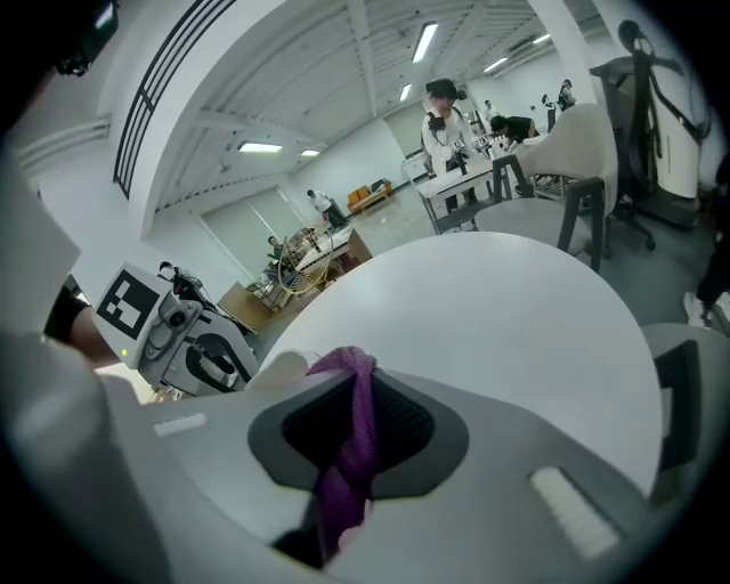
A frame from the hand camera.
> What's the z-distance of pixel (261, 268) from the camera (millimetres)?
About 3219 millimetres.
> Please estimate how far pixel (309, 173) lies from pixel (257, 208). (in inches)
Close to 76.0 inches.
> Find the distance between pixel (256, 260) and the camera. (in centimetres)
315.9 centimetres, roughly.
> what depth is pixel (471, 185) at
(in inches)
Pixel (471, 185) sits about 38.6 inches away.
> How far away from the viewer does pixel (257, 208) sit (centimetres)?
Depth: 343.7 centimetres.
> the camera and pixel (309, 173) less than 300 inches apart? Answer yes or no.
yes
